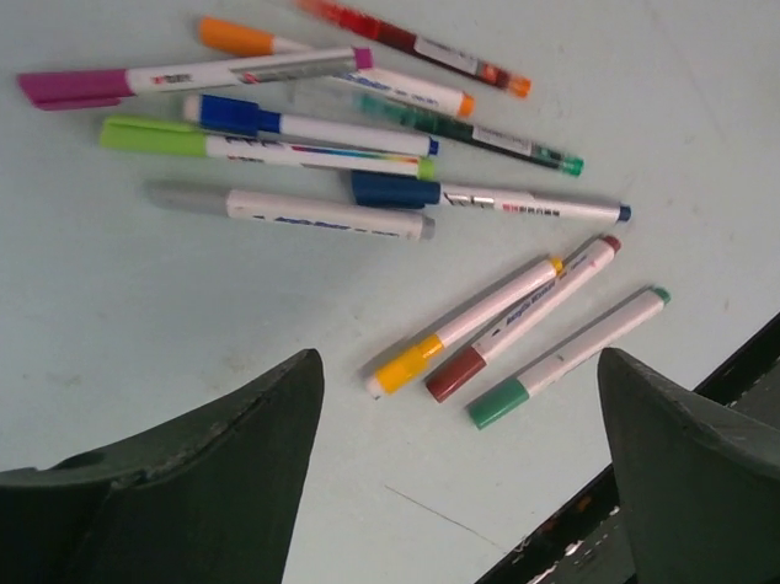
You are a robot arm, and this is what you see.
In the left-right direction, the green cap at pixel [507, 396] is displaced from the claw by 0.021 m to the right.
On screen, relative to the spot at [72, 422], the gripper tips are higher.
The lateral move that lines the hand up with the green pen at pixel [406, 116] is 0.026 m to the left.
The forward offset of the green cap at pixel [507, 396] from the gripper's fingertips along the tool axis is 0.049 m.
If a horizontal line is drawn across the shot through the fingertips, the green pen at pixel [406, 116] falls above it.
